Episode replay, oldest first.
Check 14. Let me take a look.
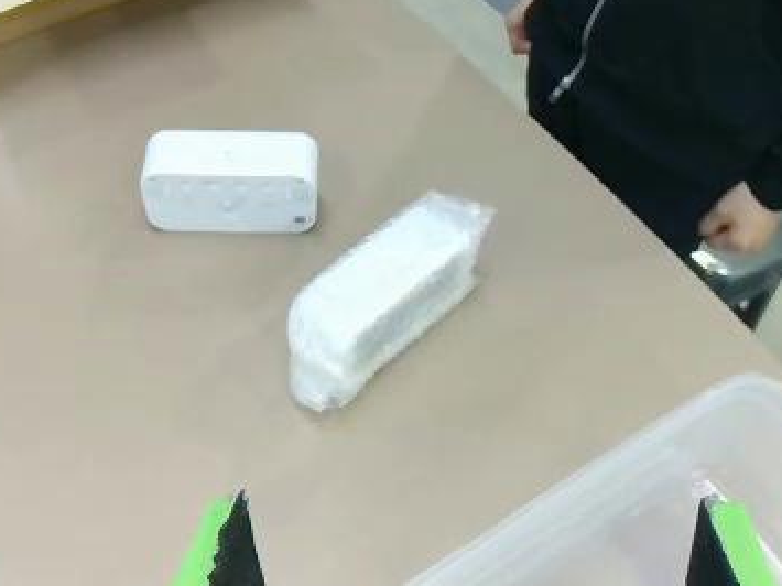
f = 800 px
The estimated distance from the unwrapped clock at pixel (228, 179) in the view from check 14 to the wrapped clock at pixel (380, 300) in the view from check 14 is 6.4 inches.
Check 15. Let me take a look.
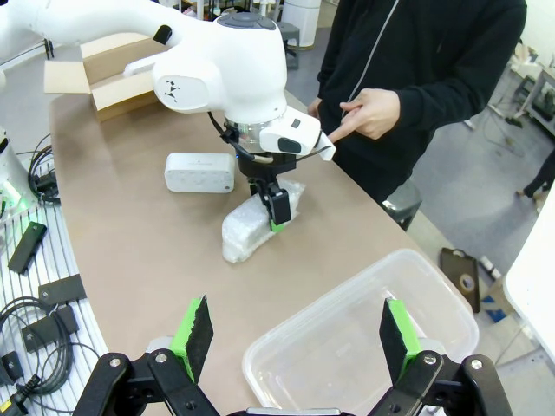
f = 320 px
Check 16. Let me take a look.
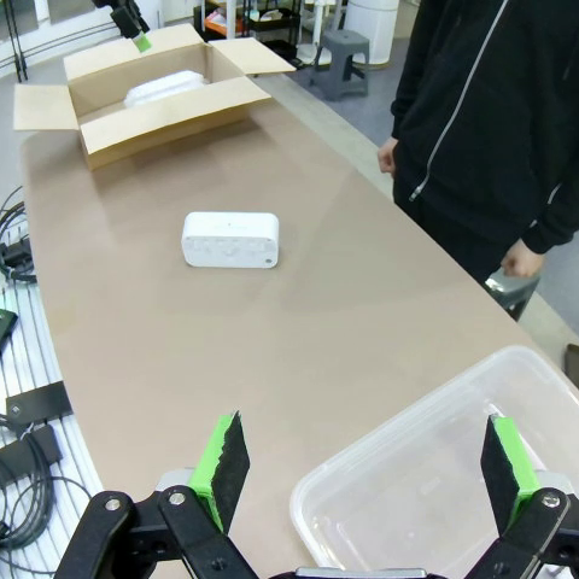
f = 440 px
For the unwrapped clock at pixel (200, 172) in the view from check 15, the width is 3.2 inches.
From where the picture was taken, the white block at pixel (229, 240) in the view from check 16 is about 22.9 inches away.
